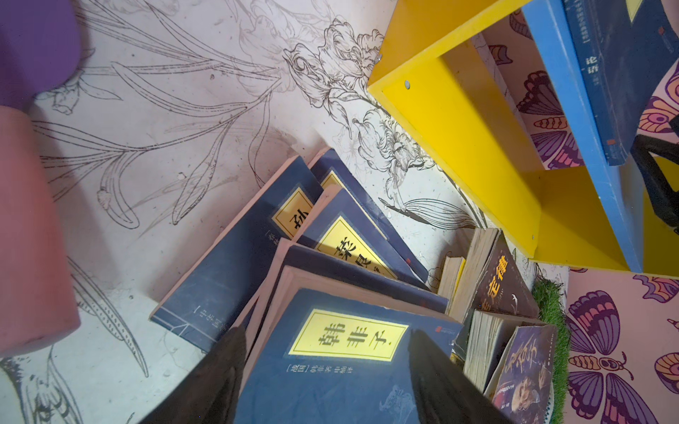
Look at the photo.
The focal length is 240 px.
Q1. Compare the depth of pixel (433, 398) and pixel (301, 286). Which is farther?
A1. pixel (301, 286)

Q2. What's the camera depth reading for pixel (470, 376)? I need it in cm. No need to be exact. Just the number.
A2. 26

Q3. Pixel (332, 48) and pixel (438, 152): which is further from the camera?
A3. pixel (438, 152)

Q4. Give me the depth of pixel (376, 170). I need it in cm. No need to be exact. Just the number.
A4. 26

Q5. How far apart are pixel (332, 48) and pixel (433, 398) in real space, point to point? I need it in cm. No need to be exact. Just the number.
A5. 26

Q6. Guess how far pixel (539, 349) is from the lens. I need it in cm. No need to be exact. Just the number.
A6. 33

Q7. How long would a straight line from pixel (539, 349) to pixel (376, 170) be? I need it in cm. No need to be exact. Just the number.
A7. 33

